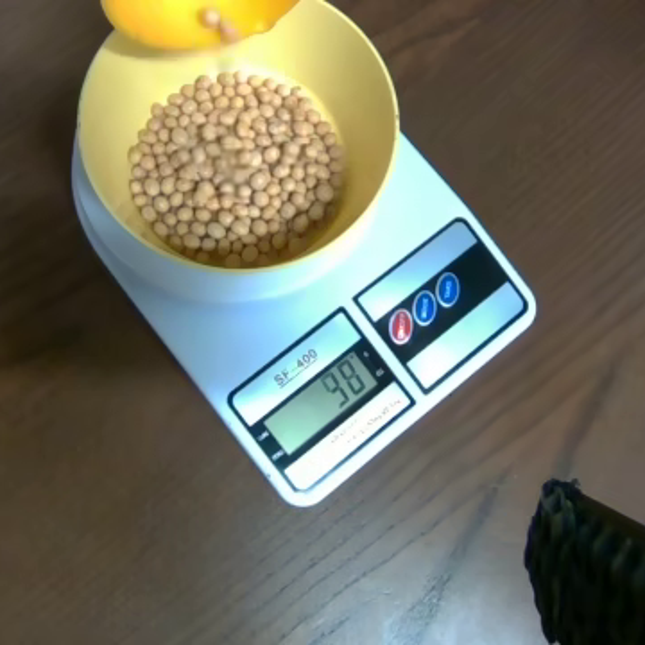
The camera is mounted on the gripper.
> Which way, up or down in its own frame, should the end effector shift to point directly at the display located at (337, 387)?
down
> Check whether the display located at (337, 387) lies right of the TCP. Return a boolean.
true
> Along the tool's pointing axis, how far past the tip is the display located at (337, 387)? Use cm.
15.3 cm
